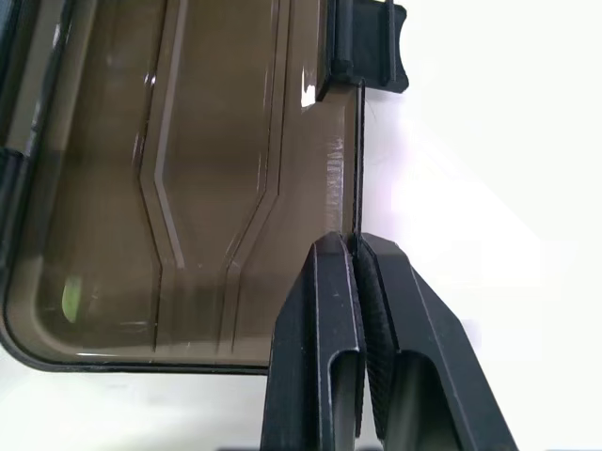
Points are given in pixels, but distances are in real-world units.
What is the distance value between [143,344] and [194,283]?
2.1 cm

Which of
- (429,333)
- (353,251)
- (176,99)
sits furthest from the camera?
(176,99)

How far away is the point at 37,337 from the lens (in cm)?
9.5

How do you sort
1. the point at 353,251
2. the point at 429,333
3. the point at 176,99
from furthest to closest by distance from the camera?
1. the point at 176,99
2. the point at 353,251
3. the point at 429,333

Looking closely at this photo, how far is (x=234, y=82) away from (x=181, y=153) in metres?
0.031

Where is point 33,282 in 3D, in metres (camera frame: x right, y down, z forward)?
(-0.071, 0.016, 0.099)

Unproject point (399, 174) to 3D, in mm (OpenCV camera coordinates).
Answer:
(37, -18, 134)

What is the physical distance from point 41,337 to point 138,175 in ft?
0.168

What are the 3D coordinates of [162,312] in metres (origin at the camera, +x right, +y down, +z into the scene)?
(-0.038, 0.025, 0.103)

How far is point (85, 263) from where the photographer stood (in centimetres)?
10.3

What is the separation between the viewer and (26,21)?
0.106 m

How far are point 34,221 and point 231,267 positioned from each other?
0.187 ft

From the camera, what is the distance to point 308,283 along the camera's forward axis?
2.87 inches

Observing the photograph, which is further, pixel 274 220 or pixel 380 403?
pixel 274 220

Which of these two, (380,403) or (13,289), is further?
(13,289)

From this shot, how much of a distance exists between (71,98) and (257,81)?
0.194ft

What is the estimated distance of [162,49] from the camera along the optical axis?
12.4 centimetres

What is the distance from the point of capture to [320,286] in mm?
69

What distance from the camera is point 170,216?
0.110 meters

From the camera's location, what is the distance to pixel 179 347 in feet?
0.332

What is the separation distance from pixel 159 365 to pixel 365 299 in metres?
0.061

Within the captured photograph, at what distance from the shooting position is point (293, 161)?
0.117 metres
